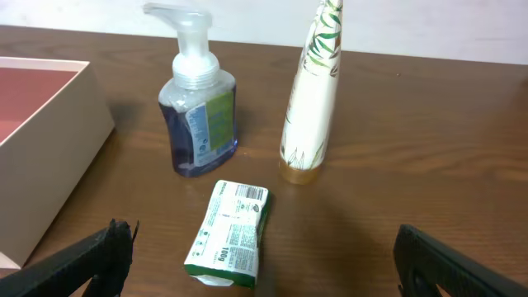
<question>Tell me whether the hand should shift up or down, as the wrist camera sees it, to point at the soap packet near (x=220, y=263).
[A] up
[B] down</question>
<answer>B</answer>
<question>Tell me if the soap packet is further right than the fingers.
[A] No
[B] Yes</question>
<answer>A</answer>
<question>gripper pushed 15 centimeters where it points... still short of the soap packet?
[A] No
[B] Yes</question>
<answer>A</answer>
